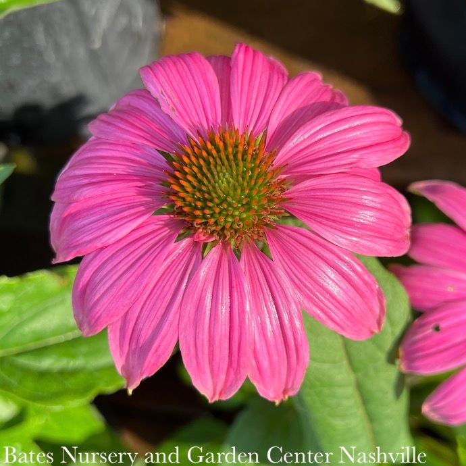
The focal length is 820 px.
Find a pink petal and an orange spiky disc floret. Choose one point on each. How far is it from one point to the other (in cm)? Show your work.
Pink petal: pixel (216, 325), depth ≈ 20.2 cm
Orange spiky disc floret: pixel (227, 186), depth ≈ 22.9 cm
Gap across the image ≈ 3.6 cm
Depth gap = 22.9 - 20.2 = 2.7 cm
Total distance = sqrt(gap across the image^2 + depth gap^2) = sqrt(3.6^2 + 2.7^2) = 4.5 cm
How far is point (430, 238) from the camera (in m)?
0.242
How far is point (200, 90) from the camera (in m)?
0.219
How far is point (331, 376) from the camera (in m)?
0.228
